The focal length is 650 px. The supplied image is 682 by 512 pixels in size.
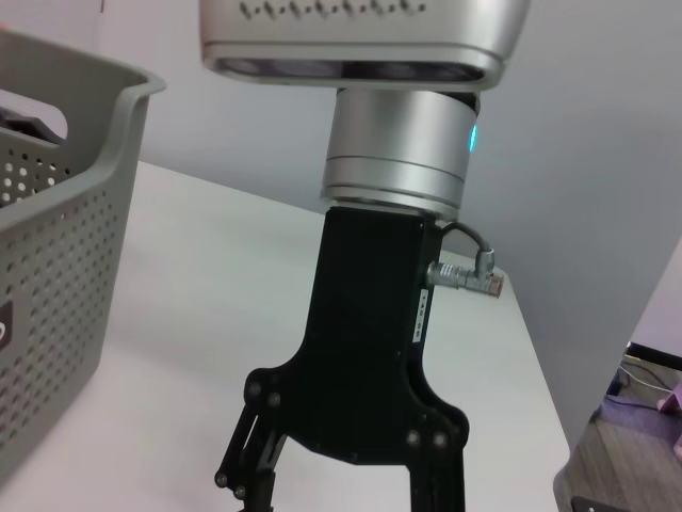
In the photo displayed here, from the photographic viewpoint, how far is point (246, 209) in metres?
0.776

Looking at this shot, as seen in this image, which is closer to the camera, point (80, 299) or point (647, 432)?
point (80, 299)

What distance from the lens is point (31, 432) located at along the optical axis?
1.068 ft

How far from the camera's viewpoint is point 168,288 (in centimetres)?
54.7

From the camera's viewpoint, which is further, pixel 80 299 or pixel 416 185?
pixel 80 299

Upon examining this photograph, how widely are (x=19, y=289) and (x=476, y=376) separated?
0.388 metres

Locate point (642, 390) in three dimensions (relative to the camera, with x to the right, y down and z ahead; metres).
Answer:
(1.065, 0.452, 2.265)

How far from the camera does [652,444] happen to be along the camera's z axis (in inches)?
77.05

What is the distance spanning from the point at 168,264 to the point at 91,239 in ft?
0.846

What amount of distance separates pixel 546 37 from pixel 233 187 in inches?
17.19

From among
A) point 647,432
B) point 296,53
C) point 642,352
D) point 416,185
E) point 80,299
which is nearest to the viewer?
point 296,53

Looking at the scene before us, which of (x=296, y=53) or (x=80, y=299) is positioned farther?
(x=80, y=299)

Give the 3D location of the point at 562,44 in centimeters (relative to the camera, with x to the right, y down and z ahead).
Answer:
(27.1, -25.6, 77.8)

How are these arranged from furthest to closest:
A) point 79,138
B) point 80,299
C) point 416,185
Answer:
1. point 79,138
2. point 80,299
3. point 416,185

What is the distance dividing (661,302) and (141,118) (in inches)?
97.23

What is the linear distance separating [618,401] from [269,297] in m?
1.901

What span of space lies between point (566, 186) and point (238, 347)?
52.7 centimetres

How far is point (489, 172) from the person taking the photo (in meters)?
0.841

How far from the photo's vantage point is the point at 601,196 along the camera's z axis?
0.831 metres

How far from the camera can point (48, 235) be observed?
0.283 metres

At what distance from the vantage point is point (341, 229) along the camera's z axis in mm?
238

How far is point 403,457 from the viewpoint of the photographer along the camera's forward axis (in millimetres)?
230

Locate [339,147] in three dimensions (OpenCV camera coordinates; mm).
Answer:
(2, -41, 238)
